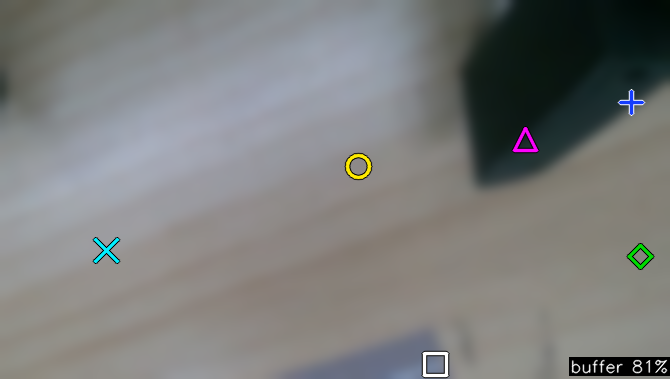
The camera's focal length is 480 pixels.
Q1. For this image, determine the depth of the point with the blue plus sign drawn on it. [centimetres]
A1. 6.4

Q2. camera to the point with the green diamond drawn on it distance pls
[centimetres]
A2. 12.8

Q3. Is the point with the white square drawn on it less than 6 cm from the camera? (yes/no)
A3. No

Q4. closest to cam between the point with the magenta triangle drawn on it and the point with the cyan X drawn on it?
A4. point with the magenta triangle drawn on it

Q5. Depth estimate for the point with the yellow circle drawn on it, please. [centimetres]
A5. 10.9

